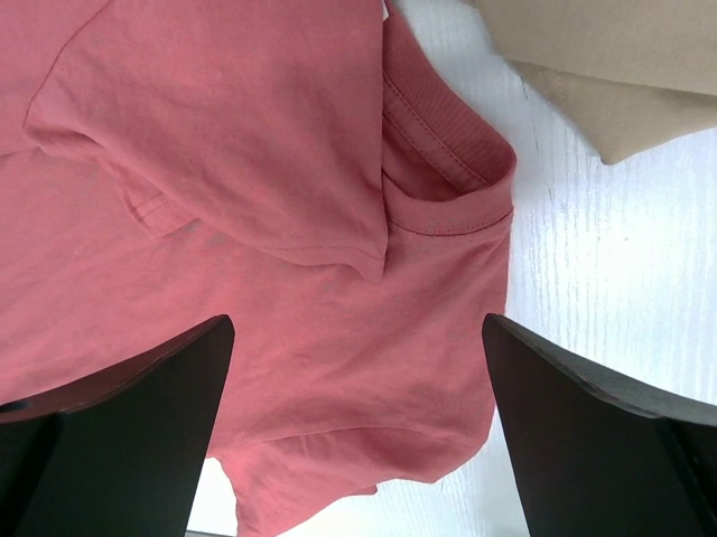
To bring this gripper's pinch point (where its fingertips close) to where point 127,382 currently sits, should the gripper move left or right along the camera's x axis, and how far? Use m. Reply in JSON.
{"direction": "left", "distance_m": 0.046}

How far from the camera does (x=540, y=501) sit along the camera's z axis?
10.4 centimetres

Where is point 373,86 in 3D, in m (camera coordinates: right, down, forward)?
(0.006, -0.079, 0.182)

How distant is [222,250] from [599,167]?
0.651 feet

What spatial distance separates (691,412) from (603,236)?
149 millimetres

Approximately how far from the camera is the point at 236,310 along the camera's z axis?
272mm

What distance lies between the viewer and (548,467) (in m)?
0.100

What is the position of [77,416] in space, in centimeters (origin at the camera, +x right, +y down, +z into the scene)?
(-4.6, 2.3, 7.0)

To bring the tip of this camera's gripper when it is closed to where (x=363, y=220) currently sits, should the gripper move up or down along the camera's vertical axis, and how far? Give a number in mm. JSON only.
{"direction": "up", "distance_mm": 43}

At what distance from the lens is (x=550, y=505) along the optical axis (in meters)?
0.099

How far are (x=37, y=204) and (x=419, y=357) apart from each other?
26.1 cm

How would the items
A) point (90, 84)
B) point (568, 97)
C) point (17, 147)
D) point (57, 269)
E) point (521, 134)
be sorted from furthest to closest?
point (57, 269) > point (17, 147) > point (90, 84) > point (521, 134) > point (568, 97)

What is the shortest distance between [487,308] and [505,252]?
0.032 meters

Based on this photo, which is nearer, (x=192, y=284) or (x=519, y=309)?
(x=519, y=309)

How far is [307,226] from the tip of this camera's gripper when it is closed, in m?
0.081

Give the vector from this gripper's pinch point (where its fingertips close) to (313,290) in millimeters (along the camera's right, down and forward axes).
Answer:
(-25, -9, 99)

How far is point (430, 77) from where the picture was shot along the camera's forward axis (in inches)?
7.29

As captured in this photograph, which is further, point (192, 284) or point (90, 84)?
point (192, 284)

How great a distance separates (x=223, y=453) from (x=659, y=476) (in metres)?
0.325

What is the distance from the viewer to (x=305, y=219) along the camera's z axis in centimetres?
21.3

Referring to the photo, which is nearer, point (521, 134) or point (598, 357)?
point (521, 134)

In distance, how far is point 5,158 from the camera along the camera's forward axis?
0.886 ft

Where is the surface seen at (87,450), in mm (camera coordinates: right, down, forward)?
(-46, 30, 73)

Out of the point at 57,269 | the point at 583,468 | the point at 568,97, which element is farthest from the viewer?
the point at 57,269

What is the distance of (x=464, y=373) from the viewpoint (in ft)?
0.785

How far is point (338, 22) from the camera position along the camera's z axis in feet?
0.583
